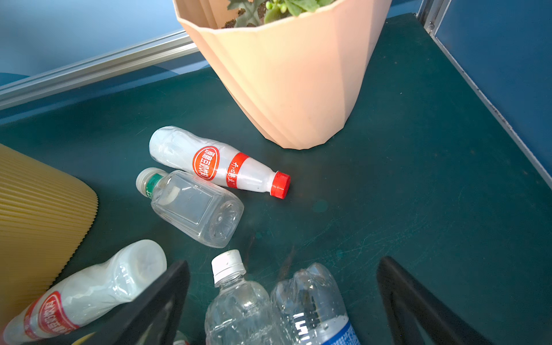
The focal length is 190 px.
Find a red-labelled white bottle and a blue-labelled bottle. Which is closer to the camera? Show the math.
Red-labelled white bottle: at (209, 161), depth ≈ 24.8 cm
Blue-labelled bottle: at (310, 310), depth ≈ 15.7 cm
Depths: 15.7 < 24.8
Closer to the camera: blue-labelled bottle
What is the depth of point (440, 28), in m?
0.370
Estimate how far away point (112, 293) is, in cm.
20.0
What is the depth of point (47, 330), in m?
0.201
